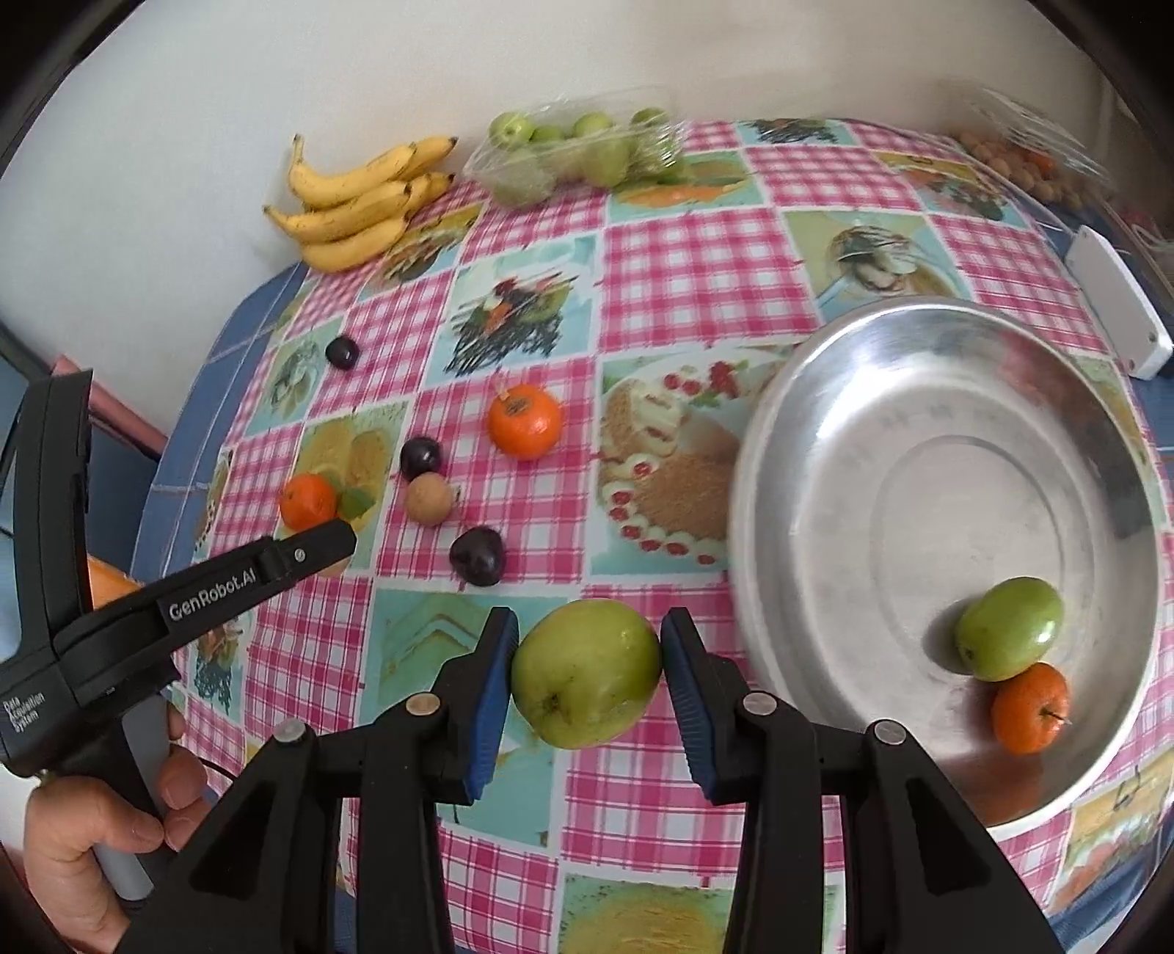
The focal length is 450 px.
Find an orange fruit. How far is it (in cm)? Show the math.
Pixel: (523, 422)
Edges: (489, 408), (559, 435)
Apparent span = √((559 − 489)² + (435 − 408)²) = 75 px
Physical span ≈ 3.5 cm
Depth = focal length × physical span ÷ apparent span = 450 × 3.5 ÷ 75 = 21.0 cm
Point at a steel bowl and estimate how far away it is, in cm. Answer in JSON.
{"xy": [927, 455], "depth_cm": 16.1}
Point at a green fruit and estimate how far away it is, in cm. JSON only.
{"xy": [585, 674], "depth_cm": 9.3}
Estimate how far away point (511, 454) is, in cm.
21.1
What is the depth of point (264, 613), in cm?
25.5
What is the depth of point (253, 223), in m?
0.43
